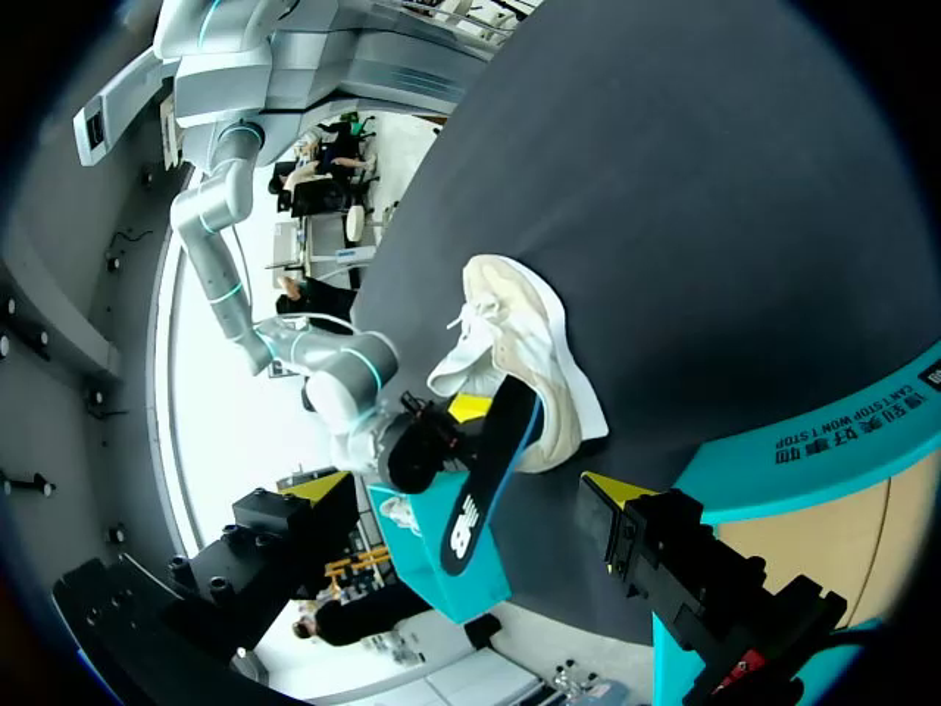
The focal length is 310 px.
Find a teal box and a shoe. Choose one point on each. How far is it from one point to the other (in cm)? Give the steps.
Teal box: at (465, 596), depth ≈ 47.1 cm
Shoe: at (510, 319), depth ≈ 33.0 cm
Difference in the image plane ≈ 49.8 cm
Depth difference = 47.1 - 33.0 = 14.1 cm
Distance = √(difference in the image plane² + depth difference²) = √(49.8² + 14.1²) = 51.8 cm
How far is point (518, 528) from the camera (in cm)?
48.0
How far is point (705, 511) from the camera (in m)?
0.120
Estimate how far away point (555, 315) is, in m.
0.342
